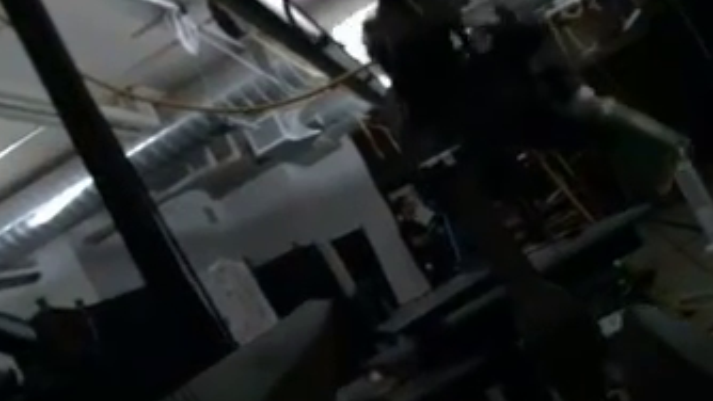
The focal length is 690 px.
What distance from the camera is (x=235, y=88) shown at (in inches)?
192.00

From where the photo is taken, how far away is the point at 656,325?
92mm

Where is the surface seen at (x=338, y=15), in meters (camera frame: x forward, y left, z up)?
(4.726, 0.108, 1.243)

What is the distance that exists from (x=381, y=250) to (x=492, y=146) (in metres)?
4.49

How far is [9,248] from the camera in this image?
4838 mm

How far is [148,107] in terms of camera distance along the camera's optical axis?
15.399 ft

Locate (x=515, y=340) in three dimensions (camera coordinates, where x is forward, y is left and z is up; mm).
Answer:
(1204, -283, -247)

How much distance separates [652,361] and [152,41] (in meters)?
4.44

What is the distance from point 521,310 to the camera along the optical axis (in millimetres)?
744

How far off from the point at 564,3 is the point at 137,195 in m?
4.75

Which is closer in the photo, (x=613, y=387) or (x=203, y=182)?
(x=613, y=387)

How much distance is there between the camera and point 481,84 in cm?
61.6

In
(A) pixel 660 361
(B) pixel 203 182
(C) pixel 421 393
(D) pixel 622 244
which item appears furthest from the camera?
(B) pixel 203 182

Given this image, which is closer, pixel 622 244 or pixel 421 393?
pixel 421 393

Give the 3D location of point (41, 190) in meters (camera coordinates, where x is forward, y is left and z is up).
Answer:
(4.807, 2.068, 0.062)

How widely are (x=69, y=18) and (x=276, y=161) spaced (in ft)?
6.22

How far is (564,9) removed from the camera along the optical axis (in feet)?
16.34

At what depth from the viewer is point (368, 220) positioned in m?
5.10

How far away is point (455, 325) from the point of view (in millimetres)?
1226

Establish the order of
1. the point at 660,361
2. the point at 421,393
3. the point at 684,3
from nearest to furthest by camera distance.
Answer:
the point at 660,361, the point at 421,393, the point at 684,3

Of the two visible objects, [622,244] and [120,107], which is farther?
[120,107]

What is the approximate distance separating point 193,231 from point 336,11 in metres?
1.90

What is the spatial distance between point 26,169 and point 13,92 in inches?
36.01
